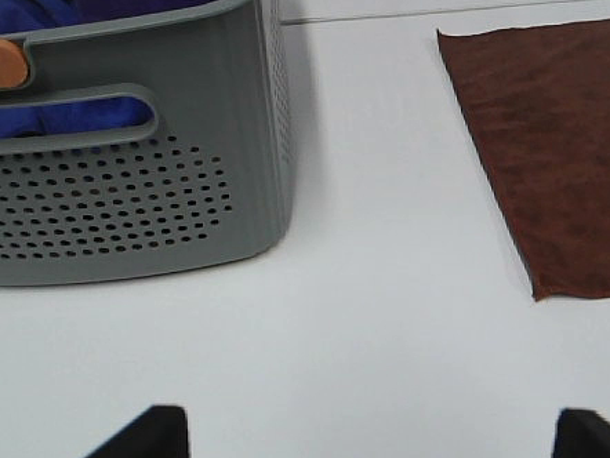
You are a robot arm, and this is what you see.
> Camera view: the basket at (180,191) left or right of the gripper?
left
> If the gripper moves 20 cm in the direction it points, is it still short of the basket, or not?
yes
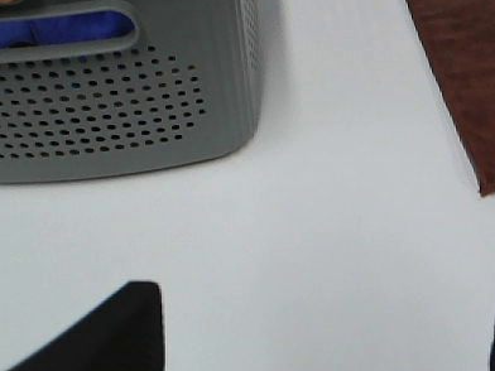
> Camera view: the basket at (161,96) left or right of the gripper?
left
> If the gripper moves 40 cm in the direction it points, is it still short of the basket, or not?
no
